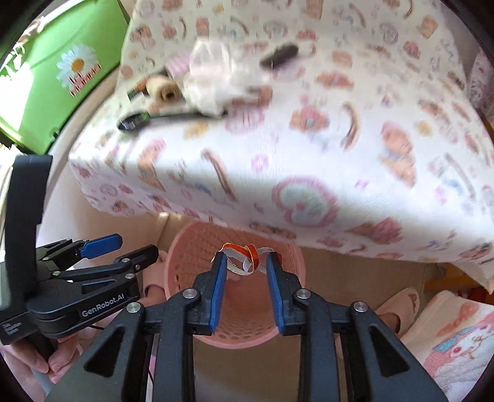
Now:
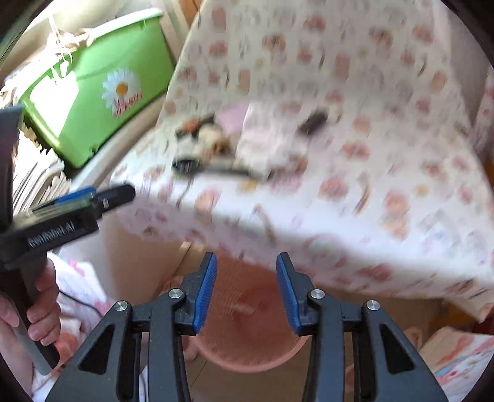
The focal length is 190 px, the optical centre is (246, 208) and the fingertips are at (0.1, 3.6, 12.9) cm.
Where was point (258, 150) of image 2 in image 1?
[206, 84]
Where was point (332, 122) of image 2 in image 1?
[304, 56]
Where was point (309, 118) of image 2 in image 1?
[275, 52]
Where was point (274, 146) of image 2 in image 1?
[227, 76]
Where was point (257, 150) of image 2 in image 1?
[205, 84]
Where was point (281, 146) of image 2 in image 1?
[235, 76]
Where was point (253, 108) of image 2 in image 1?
[201, 41]
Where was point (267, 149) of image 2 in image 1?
[217, 81]
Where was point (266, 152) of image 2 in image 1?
[216, 84]
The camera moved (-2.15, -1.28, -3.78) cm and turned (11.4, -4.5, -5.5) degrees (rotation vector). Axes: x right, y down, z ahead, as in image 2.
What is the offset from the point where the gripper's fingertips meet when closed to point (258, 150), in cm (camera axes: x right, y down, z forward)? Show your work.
In image 1: (206, 84)
Lens distortion: too large to triangulate
Estimated depth: about 16.7 cm
Right of the camera = (x - centre x) * depth / focal length = (258 - 246) * 16.7 / 190 = 1.1 cm
Down from the camera = (y - centre y) * depth / focal length = (150 - 208) * 16.7 / 190 = -5.1 cm
Offset = (right, down, depth) - fingertips = (1.1, -5.1, 16.7) - (0.1, 3.6, 12.9) = (1.0, -8.7, 3.8) cm
Between the fingers? no
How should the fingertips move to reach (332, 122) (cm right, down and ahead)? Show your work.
In image 1: (304, 56)
Lens distortion: too large to triangulate
Estimated depth: about 20.1 cm
Right of the camera: about 10.6 cm
Down from the camera: about -10.6 cm
Offset = (right, down, depth) - fingertips = (10.6, -10.6, 20.1) - (0.1, 3.6, 12.9) = (10.5, -14.2, 7.2) cm
Between the fingers? no
